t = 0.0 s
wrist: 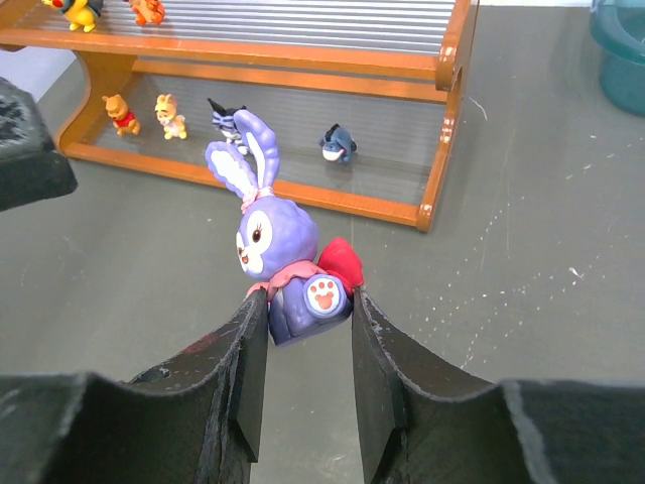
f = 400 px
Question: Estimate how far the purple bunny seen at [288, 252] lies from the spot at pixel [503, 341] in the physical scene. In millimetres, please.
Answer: 265 mm

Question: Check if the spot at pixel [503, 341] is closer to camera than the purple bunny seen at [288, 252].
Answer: no

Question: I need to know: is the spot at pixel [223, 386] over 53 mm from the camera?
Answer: no

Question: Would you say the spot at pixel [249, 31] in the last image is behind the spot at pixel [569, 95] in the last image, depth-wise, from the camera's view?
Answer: no

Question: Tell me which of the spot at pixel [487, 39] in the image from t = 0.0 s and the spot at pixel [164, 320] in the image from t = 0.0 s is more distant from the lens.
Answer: the spot at pixel [487, 39] in the image from t = 0.0 s

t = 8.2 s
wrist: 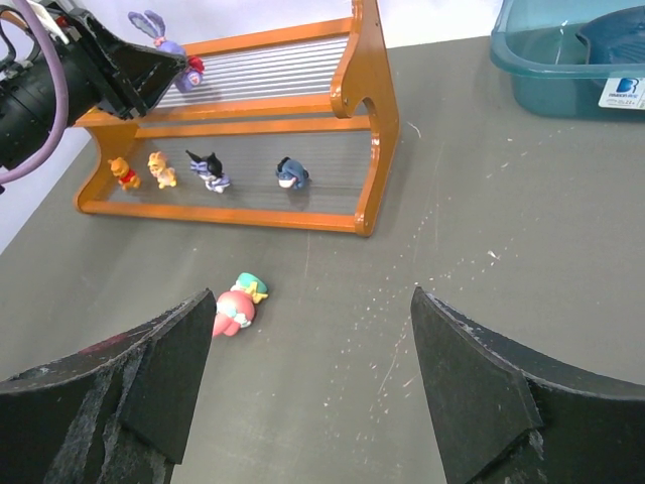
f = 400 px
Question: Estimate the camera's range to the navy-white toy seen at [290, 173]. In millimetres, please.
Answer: 486 mm

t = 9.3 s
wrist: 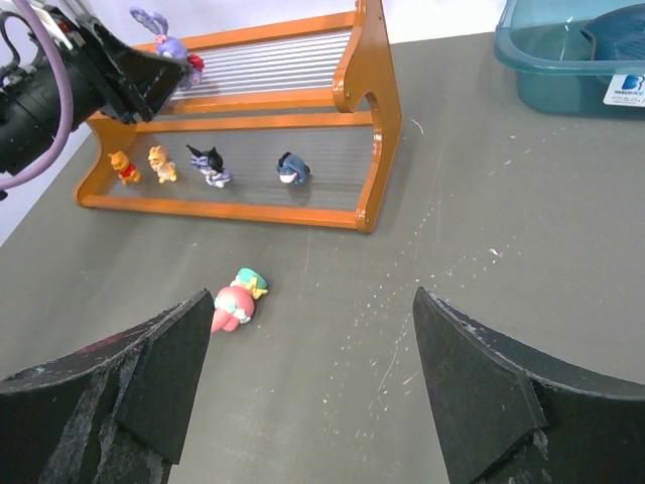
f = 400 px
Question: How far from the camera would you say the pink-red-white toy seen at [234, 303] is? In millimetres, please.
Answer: 408 mm

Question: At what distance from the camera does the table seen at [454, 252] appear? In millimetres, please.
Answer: 407 mm

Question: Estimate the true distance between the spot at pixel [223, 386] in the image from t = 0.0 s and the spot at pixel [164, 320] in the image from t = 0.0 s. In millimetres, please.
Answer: 397 mm

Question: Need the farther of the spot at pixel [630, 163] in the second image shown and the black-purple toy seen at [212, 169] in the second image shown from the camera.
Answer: the black-purple toy seen at [212, 169] in the second image shown

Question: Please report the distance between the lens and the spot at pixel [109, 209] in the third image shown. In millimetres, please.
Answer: 634 mm

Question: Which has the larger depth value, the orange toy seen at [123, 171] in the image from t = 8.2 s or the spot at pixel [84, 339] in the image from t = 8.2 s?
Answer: the orange toy seen at [123, 171] in the image from t = 8.2 s

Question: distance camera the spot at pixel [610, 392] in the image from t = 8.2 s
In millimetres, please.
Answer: 59 mm

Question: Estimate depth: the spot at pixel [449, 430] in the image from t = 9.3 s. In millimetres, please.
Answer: 109 mm

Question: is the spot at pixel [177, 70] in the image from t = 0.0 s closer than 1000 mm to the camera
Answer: yes

